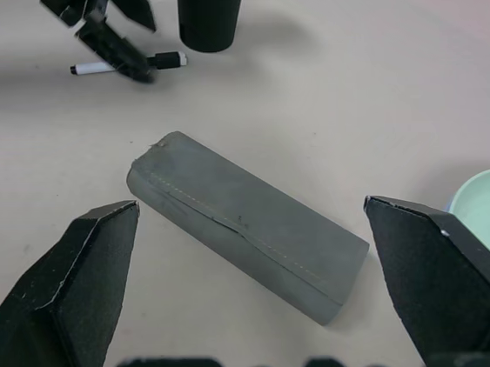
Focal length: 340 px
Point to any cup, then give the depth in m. <209, 4>, 0.31 meters
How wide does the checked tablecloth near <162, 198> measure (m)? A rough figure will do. I can't spot any checked tablecloth.
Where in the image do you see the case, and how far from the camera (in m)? <246, 225>, 0.22 meters
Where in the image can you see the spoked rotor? I don't see the spoked rotor anywhere in the frame.
